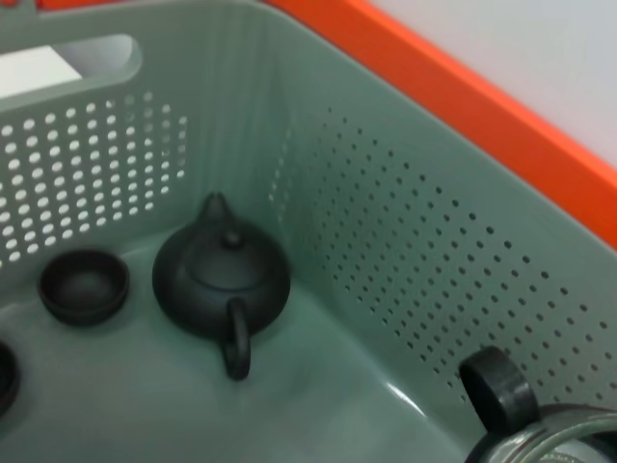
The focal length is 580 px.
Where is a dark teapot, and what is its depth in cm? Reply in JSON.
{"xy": [222, 284], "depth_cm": 33.4}
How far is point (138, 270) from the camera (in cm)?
37.5
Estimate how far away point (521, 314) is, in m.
0.28
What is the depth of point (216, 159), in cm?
36.9
